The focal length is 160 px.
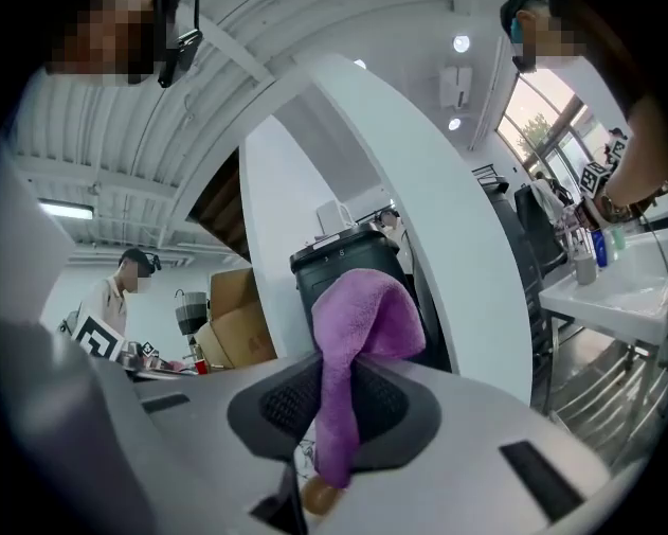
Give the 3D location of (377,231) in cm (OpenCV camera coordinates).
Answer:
(19.4, -16.1, 69.1)

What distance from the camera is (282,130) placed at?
6.837ft

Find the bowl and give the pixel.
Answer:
(320, 495)

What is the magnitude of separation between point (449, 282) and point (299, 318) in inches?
34.71

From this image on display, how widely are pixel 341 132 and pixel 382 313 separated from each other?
366.3 centimetres

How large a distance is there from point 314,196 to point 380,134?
194.4 cm

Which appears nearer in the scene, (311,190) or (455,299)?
(455,299)

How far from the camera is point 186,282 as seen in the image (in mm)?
2416

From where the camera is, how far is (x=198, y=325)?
1.348 meters

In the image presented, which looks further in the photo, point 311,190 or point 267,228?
point 311,190

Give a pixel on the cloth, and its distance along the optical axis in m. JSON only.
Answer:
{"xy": [354, 341], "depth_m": 0.095}

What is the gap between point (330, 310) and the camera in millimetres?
106

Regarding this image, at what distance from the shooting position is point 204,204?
1723 mm

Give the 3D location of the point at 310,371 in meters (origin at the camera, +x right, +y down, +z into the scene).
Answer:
(-0.014, 0.060, 0.082)

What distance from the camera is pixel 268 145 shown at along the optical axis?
150.4 cm

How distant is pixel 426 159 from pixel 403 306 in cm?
44.0

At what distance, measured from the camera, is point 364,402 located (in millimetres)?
80

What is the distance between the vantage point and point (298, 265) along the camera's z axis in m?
0.791

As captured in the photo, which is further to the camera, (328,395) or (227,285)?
(227,285)
